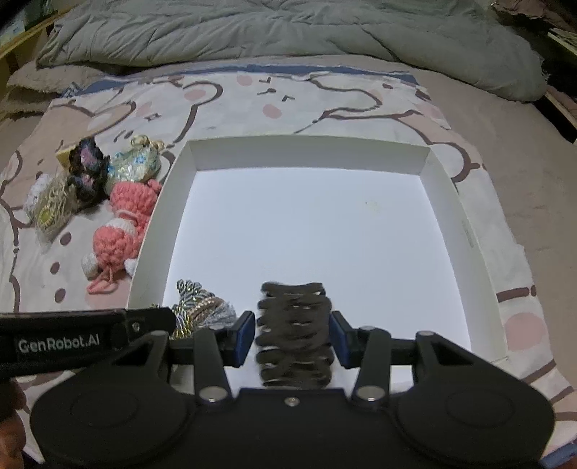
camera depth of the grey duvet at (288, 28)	54.6 centimeters
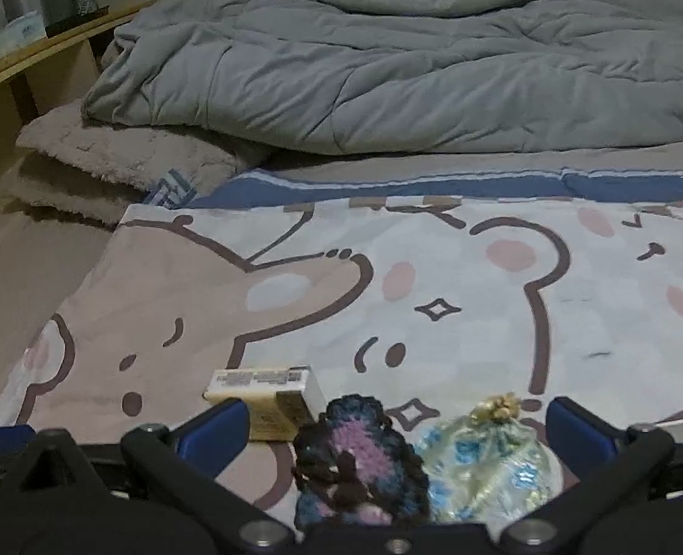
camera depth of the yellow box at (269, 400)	27.9 centimeters
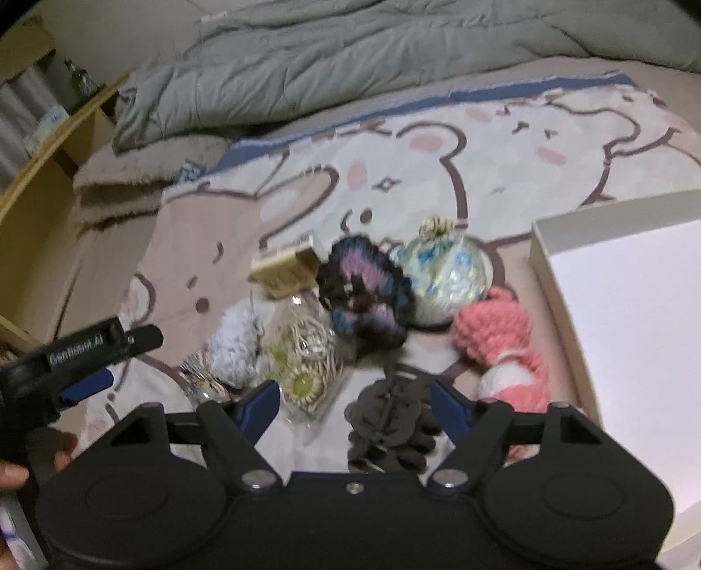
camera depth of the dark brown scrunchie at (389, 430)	19.6 centimeters
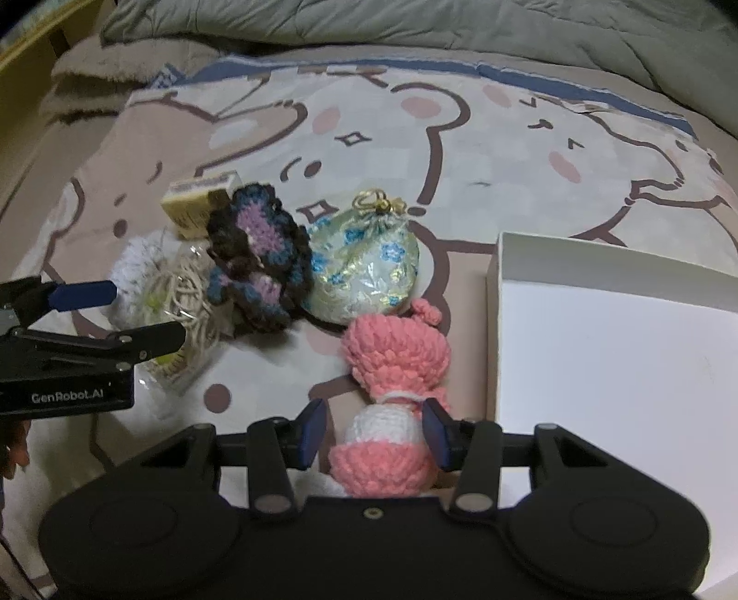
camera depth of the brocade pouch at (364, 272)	20.8 centimeters
